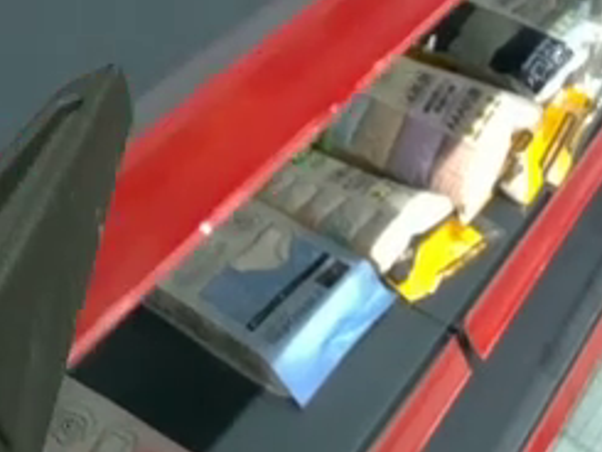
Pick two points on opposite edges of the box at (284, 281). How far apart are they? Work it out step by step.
Physical size ≈ 11.7 cm
Edge pixels: (224, 359), (319, 237)
Size in pixels = √((319 - 224)² + (359 - 237)²) = 155 px
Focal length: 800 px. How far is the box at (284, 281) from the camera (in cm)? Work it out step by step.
Distance = focal length × physical size / size in pixels = 800 × 11.7 / 155 = 60.4 cm
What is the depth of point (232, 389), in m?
0.598
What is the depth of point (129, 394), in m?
0.597
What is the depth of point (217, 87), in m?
0.235
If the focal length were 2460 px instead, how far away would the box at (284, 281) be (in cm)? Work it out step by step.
Distance = focal length × physical size / size in pixels = 2460 × 11.7 / 155 = 185.7 cm
